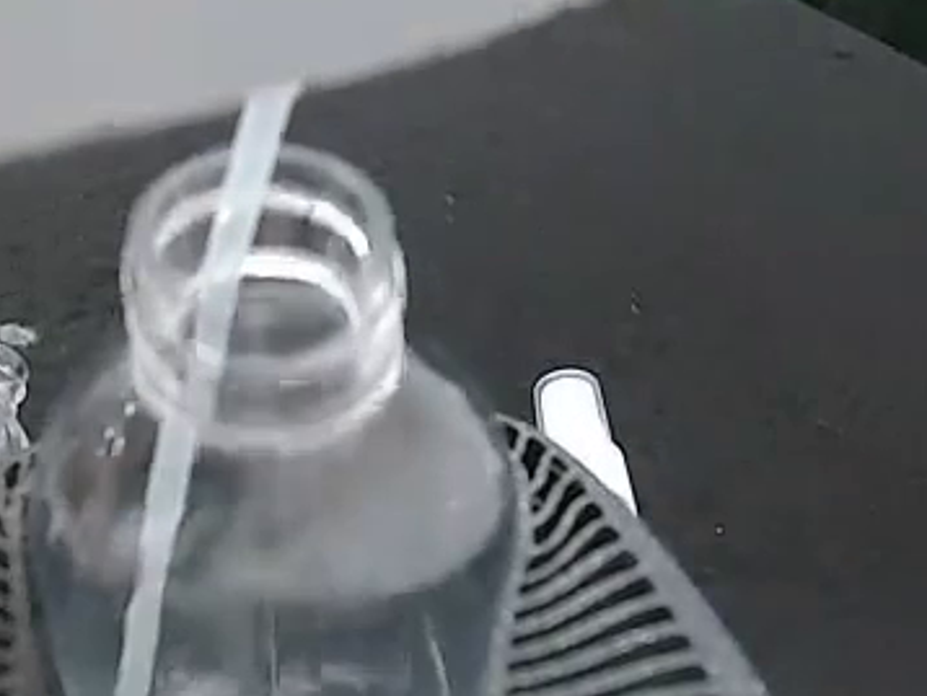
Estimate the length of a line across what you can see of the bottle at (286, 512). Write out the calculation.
Physical size ≈ 4.4 cm
Edge pixels: (34, 512), (519, 512)
Size in pixels = 519 − 34 = 485 px
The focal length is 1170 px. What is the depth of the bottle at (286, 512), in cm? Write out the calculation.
Distance = focal length × physical size / size in pixels = 1170 × 4.4 / 485 = 10.6 cm
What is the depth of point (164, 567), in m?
0.104
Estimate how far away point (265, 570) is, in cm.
10.4
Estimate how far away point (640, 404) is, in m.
0.313
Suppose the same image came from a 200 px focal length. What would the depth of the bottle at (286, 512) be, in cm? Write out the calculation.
Distance = focal length × physical size / size in pixels = 200 × 4.4 / 485 = 1.8 cm
